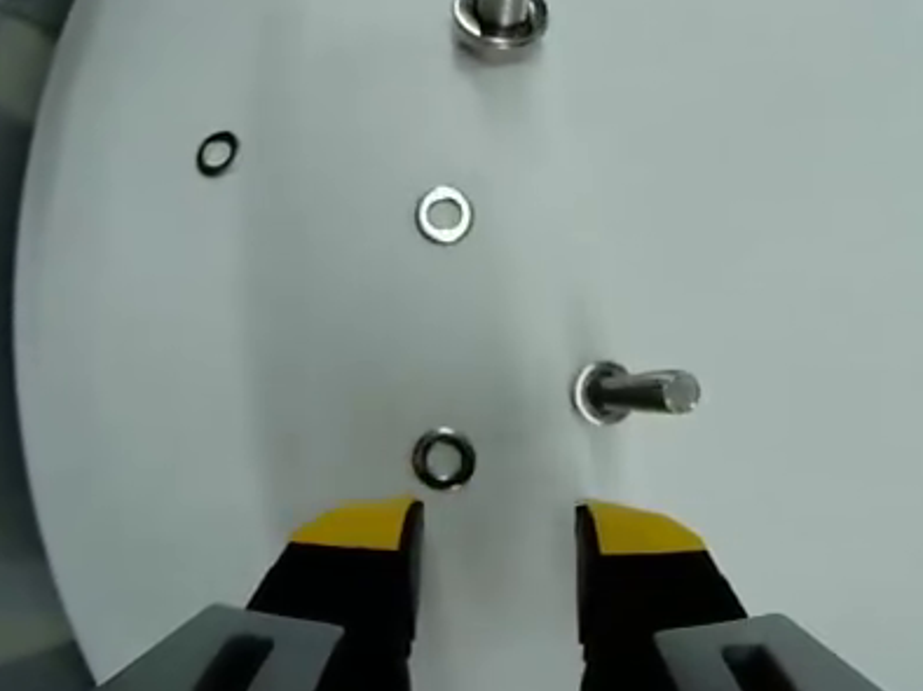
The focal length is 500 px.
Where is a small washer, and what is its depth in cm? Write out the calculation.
Pixel: (439, 436)
Edge pixels: (413, 459), (474, 459)
Size in the image = 474 - 413 = 61 px
Actual size ~ 1.8 cm
Distance from the camera = focal length * actual size / size in the image = 500 * 1.8 / 61 = 14.8 cm
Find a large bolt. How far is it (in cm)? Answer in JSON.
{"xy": [500, 15], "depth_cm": 15.6}
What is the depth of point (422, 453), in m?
0.14
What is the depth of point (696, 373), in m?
0.15
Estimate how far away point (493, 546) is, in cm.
13.8
